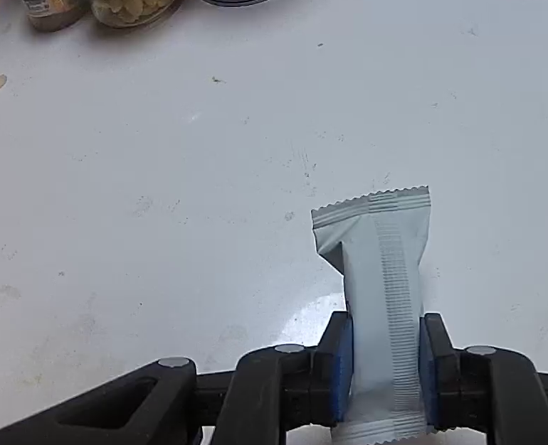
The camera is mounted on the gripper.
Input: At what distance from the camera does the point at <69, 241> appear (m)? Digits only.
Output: 0.254
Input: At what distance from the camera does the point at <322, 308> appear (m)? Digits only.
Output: 0.220
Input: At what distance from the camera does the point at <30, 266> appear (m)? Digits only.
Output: 0.251
